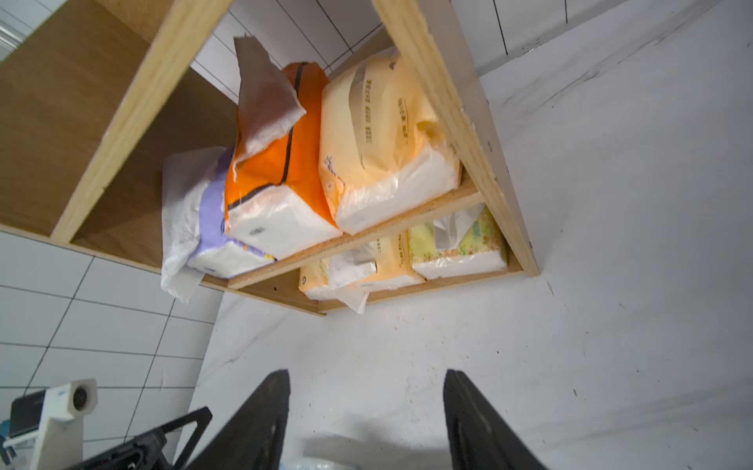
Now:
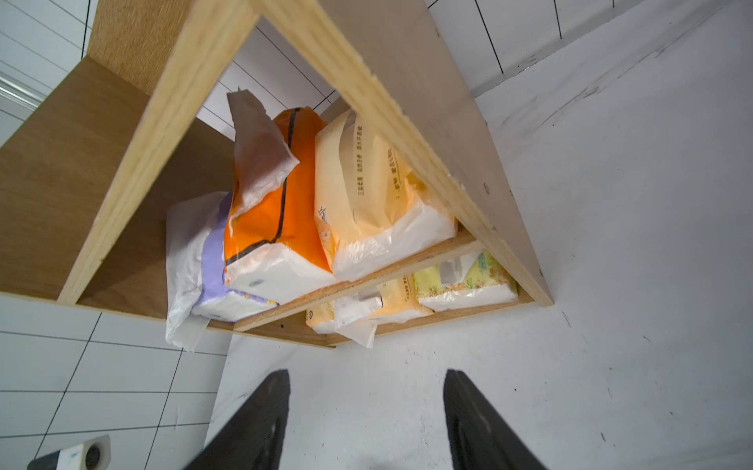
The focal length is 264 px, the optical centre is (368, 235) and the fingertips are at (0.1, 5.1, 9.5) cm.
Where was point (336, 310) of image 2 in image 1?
[330, 274]
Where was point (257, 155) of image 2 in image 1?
[262, 104]
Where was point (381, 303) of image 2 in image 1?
[375, 269]
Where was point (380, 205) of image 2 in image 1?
[388, 151]
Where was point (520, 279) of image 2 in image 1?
[513, 242]
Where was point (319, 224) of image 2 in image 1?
[323, 175]
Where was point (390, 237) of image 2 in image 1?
[397, 181]
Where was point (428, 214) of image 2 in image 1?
[435, 160]
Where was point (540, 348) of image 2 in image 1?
[524, 315]
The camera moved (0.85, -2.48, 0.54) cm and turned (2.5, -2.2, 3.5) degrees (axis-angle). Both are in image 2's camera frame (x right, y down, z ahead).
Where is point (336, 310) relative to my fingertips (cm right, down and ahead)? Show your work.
Match in image 1: (330, 274)
Lens distortion: small, but non-square pixels can throw off triangulation
Depth by eye: about 32.5 cm
Right of the camera: about -3.9 cm
Down from the camera: about 8.7 cm
From the fingertips = (right, down, depth) - fingertips = (-3.9, 8.7, 32.5) - (0.1, 5.1, 9.5) = (-4.0, 3.6, 23.0) cm
If I closed now, would that point be between the fingertips? no
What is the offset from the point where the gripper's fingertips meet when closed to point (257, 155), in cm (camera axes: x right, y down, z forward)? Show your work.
Match in image 1: (262, 104)
Lens distortion: small, but non-square pixels can throw off triangulation
Depth by eye: about 21.8 cm
Right of the camera: about -9.2 cm
Down from the camera: about -6.1 cm
From the fingertips = (right, down, depth) - fingertips = (-9.2, -6.1, 21.8) - (0.1, 5.1, 9.5) = (-9.3, -11.2, 12.3) cm
If I closed now, would that point be between the fingertips? no
